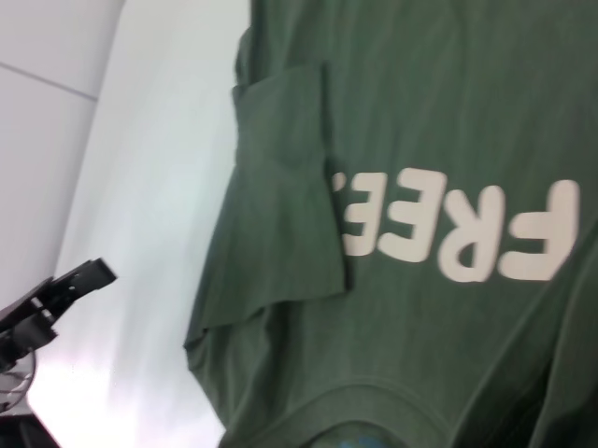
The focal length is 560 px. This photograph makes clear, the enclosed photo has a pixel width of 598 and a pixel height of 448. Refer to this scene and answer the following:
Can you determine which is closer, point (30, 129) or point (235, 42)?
point (235, 42)

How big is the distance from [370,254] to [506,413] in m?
0.121

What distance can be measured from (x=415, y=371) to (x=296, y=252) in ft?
0.385

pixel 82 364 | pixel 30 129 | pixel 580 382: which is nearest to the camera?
pixel 580 382

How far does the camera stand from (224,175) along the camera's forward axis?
0.508 metres

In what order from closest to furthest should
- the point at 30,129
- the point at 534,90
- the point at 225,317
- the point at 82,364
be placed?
the point at 534,90
the point at 225,317
the point at 82,364
the point at 30,129

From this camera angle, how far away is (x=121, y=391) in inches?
22.81

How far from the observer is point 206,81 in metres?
0.574

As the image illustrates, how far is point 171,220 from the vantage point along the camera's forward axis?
0.572m

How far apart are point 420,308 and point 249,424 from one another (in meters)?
0.137

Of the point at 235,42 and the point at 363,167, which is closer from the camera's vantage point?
the point at 363,167

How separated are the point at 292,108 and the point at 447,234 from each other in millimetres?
170

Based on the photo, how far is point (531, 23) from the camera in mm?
291

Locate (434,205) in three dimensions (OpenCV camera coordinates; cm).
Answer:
(7.2, -1.2, 31.4)

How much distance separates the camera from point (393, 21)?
14.59 inches

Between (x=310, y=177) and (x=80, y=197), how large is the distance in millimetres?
531

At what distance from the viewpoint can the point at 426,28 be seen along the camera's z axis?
347 millimetres

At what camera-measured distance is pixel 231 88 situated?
0.532 meters

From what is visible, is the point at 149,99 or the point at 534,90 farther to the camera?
the point at 149,99

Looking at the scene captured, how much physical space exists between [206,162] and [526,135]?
12.90 inches

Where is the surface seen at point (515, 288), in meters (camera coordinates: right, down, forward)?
(0.099, 0.029, 0.268)

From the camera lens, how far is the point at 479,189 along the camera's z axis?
29.4cm

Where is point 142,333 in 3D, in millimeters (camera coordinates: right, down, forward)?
(-163, 107, 571)
